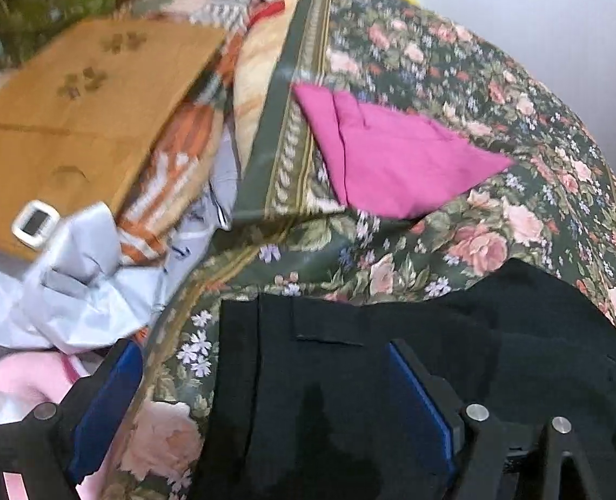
1. Between the floral bedspread @ [503, 230] and the grey cloth @ [77, 279], which is further from where the shot was taken?
The floral bedspread.
2. Find the distance between the black pants @ [530, 338] and the camera. I need it in centimetres.
18.8 centimetres.
3. Which of the wooden lap table @ [60, 122] and the spot at [378, 440] is at the greater distance from the camera?
The wooden lap table @ [60, 122].
4. Estimate how far from the lens the spot at [340, 151] is. I need it in centimetres.
33.9 centimetres.
5. What's the depth of the spot at [286, 418] in this frame in centimetres?
16.4 centimetres.
6. Range to the spot at [501, 413] in centimetres?
16.0 centimetres.
7. the spot at [87, 382] or the spot at [275, 437] nearer to camera
The spot at [87, 382].
8. How far away does the spot at [181, 477] sit from the point where this was shot in centimetres?
14.7 centimetres.
